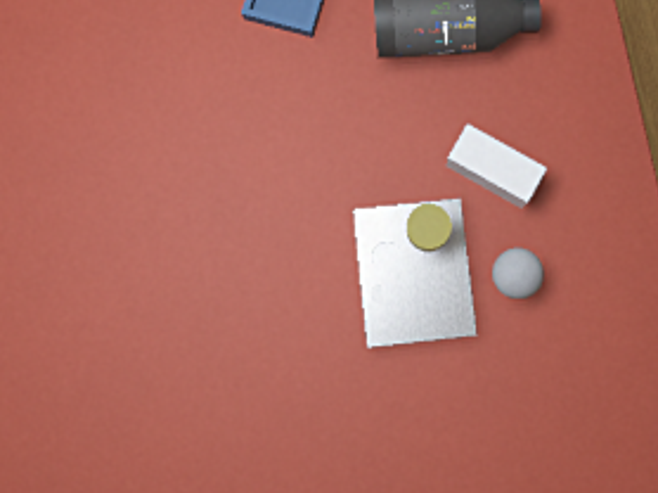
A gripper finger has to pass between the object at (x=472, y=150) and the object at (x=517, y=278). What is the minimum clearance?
1.3 inches.
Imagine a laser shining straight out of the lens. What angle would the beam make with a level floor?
83°.
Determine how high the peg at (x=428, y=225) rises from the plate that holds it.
1.5 inches.
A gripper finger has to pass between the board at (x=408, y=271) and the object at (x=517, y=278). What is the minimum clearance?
0.7 inches.
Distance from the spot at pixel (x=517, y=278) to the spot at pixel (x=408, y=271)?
3.4 inches.
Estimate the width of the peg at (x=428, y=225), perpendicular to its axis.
1.3 inches.
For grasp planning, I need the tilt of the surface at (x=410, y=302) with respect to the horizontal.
0°.
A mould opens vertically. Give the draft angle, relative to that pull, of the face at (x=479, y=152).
90°.
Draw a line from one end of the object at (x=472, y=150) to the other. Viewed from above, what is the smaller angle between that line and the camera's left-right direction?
31°.
